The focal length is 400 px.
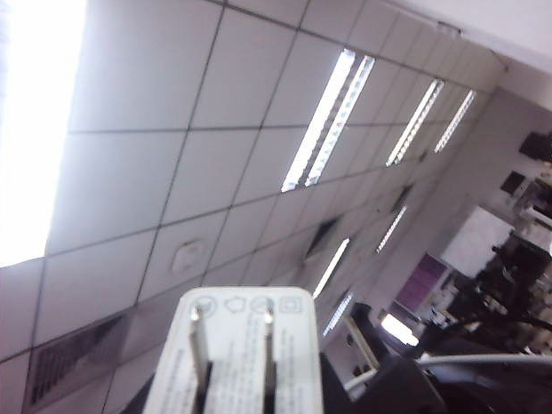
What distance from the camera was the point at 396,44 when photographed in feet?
10.448

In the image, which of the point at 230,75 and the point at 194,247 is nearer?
the point at 230,75

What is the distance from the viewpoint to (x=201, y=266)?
2.828 metres

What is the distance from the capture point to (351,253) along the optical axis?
579.1 centimetres

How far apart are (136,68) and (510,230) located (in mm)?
6993

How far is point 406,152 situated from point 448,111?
992 millimetres

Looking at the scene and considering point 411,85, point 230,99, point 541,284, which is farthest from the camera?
point 541,284

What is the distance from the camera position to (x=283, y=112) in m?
2.505

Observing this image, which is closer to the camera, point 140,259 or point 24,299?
point 24,299

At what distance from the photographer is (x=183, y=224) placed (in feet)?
7.790

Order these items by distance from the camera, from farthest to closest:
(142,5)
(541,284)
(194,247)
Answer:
(541,284) → (194,247) → (142,5)

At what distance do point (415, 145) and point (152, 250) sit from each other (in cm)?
397.0

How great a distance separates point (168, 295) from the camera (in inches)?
106.61

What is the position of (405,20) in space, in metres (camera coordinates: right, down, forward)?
(0.989, -1.420, 3.066)

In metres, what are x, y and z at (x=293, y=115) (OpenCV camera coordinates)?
(0.116, -0.596, 2.632)

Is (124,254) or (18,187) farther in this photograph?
(124,254)

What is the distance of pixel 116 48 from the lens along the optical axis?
1.459 m

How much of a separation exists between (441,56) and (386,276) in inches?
186.69

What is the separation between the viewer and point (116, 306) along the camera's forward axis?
234.8 cm

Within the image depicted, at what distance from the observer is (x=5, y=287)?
167.9cm

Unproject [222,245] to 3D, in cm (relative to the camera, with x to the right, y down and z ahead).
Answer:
(-37.8, 27.5, 287.6)

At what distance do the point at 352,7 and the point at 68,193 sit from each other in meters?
1.910

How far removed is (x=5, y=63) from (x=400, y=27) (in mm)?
2709
